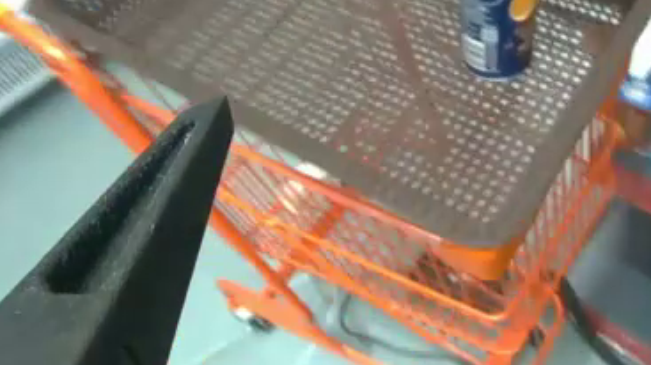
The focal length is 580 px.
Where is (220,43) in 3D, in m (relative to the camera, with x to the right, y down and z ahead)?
(-0.110, -0.151, 0.647)

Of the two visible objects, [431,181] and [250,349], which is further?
[250,349]

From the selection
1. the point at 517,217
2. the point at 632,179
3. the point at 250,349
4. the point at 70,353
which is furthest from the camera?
the point at 250,349

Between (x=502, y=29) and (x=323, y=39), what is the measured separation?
0.207m

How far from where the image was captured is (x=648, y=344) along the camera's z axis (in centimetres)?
103.9

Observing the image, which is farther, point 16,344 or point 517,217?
point 517,217

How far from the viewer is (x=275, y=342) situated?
4.341ft

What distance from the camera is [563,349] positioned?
1176 mm

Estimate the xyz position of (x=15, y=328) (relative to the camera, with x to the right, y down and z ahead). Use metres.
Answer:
(-0.039, 0.018, 0.081)

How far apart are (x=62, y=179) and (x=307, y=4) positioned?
1.303m

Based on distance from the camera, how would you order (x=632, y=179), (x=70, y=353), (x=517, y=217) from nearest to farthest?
(x=70, y=353) → (x=517, y=217) → (x=632, y=179)

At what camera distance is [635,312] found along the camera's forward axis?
1070mm

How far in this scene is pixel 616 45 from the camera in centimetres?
41.3

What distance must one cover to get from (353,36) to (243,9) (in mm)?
140

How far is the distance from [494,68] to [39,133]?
1651 mm

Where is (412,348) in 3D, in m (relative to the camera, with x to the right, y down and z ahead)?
(0.183, 0.341, 1.215)

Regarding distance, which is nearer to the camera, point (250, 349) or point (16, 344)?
point (16, 344)

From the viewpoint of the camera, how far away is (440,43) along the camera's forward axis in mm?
567

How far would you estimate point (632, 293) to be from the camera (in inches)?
42.77

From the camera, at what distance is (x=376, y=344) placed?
1247 millimetres

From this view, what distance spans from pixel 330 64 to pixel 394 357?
80.7 cm

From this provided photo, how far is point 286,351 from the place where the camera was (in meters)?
1.313

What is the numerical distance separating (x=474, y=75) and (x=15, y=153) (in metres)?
1.649
